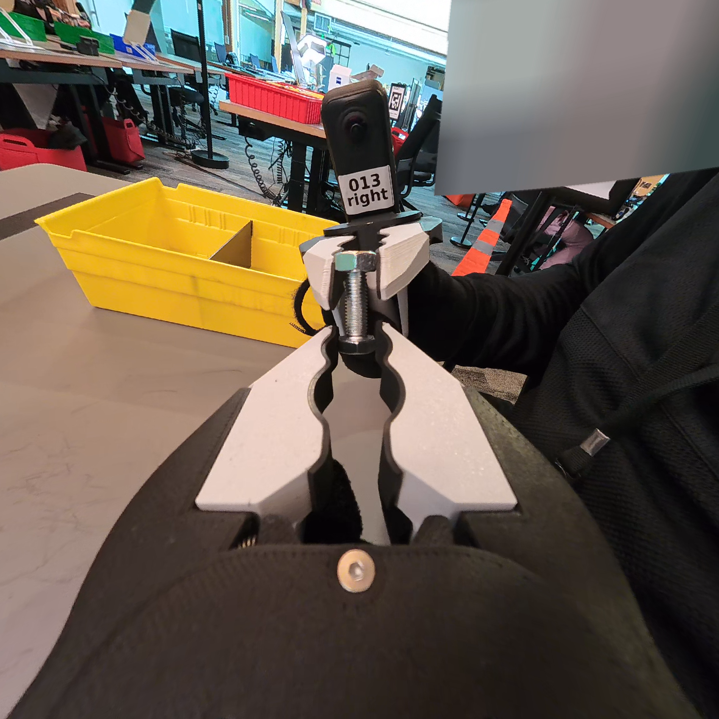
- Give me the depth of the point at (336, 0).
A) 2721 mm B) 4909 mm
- B
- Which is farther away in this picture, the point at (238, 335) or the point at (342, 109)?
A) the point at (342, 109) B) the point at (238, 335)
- B
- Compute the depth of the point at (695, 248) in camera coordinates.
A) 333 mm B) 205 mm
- B
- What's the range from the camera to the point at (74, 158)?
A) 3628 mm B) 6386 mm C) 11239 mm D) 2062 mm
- D
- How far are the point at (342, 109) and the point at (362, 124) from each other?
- 15 mm
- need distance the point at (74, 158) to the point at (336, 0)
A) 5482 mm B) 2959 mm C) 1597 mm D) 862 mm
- A
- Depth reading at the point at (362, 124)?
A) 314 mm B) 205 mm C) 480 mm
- B
